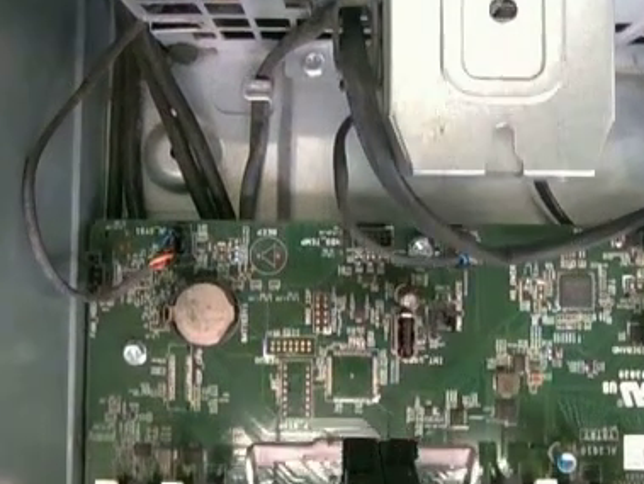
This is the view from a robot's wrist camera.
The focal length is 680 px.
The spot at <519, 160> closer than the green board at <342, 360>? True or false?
true
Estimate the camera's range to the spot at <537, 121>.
approx. 14 cm
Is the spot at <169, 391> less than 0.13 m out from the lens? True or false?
false
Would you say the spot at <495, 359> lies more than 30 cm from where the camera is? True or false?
false
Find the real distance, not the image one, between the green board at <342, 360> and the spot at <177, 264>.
approx. 6 cm
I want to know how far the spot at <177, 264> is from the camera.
approx. 23 cm
